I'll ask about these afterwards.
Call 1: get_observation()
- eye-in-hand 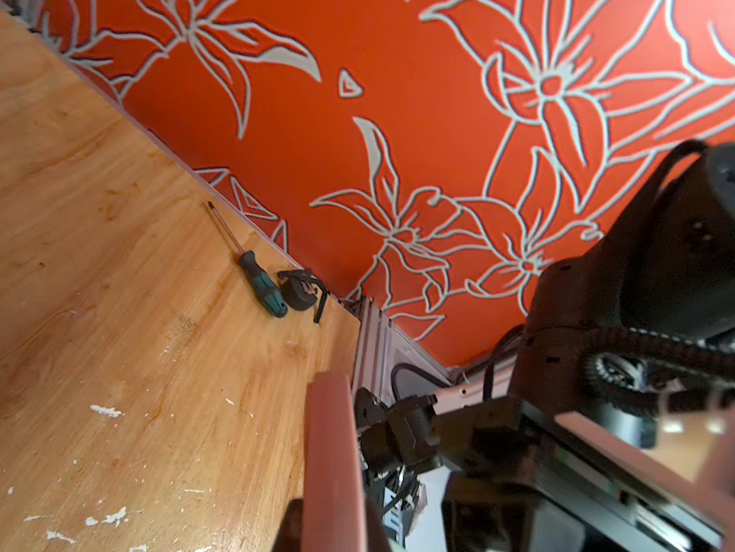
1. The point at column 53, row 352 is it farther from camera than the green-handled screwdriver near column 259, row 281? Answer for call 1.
No.
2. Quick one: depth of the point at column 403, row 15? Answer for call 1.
56.2cm.
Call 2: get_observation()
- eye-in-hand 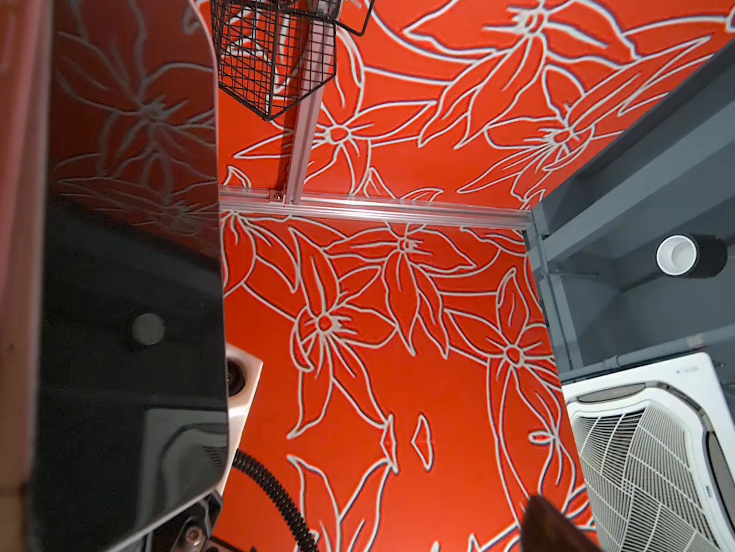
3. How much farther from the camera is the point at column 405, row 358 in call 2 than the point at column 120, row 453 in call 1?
41.9cm.
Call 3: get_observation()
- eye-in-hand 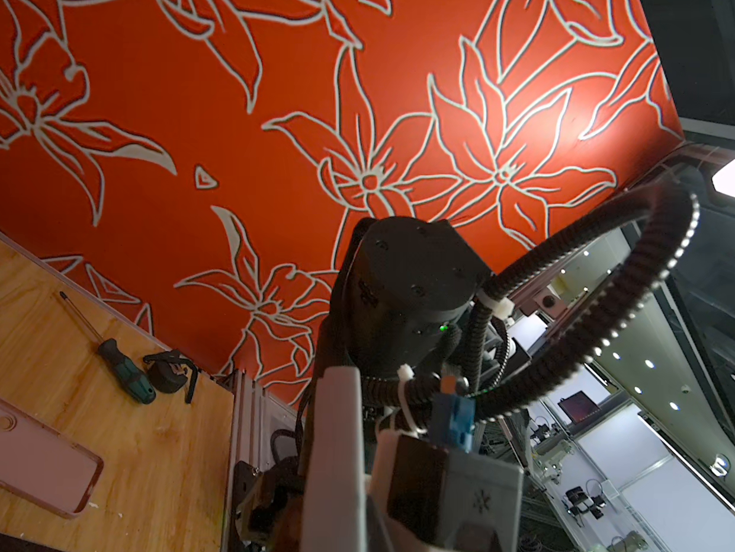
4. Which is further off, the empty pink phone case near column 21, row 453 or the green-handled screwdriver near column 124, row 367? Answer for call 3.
The green-handled screwdriver.
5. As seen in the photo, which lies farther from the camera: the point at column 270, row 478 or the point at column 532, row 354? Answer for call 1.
The point at column 270, row 478.
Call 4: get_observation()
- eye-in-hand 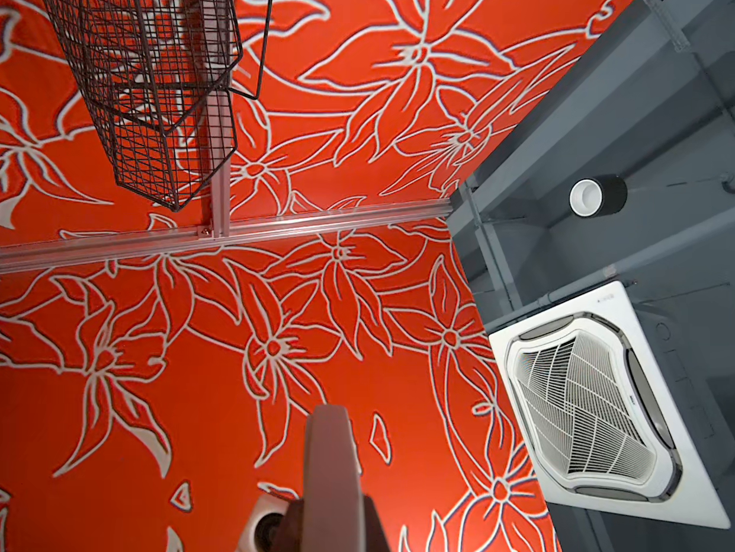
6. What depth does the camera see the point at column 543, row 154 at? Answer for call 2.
77.9cm.
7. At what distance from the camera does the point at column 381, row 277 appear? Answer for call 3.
18.1cm.
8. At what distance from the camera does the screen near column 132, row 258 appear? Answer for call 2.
8.7cm.
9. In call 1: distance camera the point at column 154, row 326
44.3cm.
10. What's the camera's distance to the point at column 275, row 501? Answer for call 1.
44.6cm.
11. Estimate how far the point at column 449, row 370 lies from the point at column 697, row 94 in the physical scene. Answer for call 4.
228.3cm.
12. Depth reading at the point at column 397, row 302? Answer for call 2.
80.9cm.
